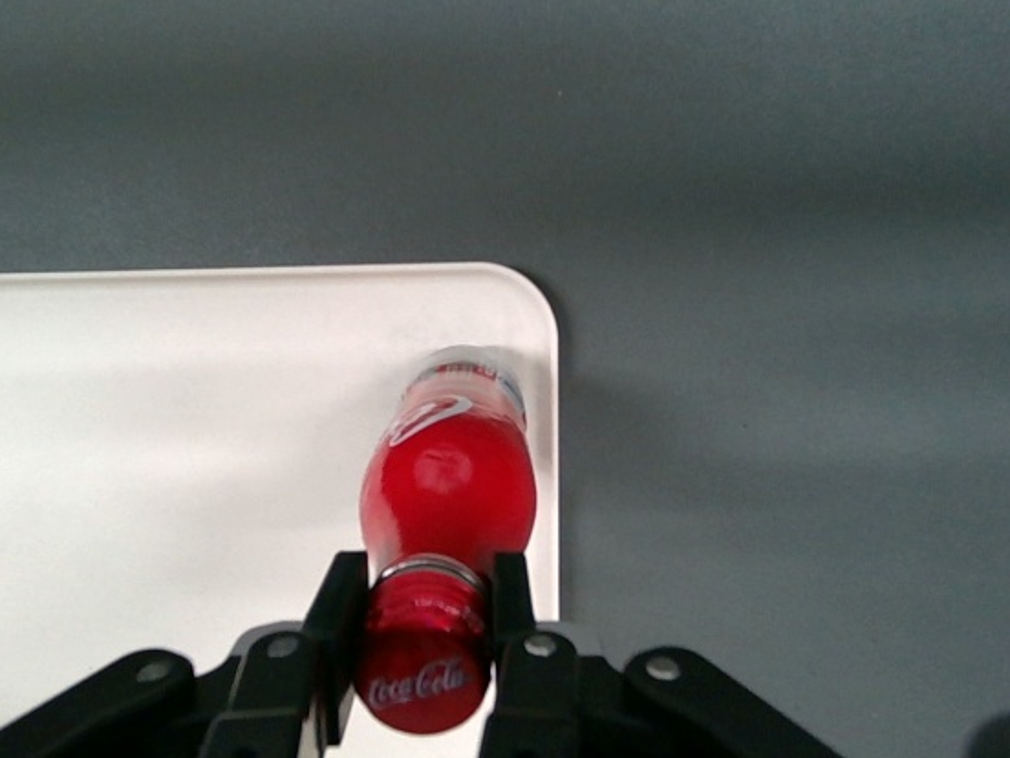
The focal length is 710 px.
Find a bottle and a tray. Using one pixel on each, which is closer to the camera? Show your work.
Bottle: pixel (449, 487), depth ≈ 18.2 cm
Tray: pixel (119, 458), depth ≈ 34.5 cm
Depths: 18.2 < 34.5
Closer to the camera: bottle
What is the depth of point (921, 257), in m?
0.302
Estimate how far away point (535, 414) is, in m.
0.322
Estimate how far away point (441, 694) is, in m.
0.129
